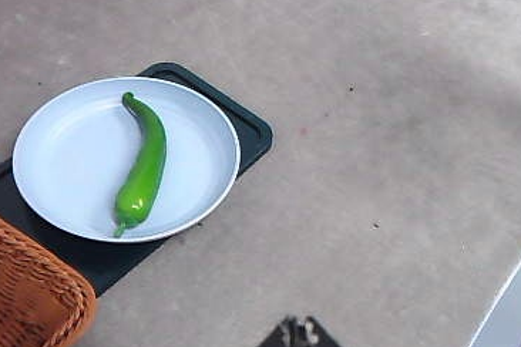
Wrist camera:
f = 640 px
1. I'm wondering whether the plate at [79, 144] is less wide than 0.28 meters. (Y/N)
Y.
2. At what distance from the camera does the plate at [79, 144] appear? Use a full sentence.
From the look of it, the plate at [79, 144] is 0.625 meters from the camera.
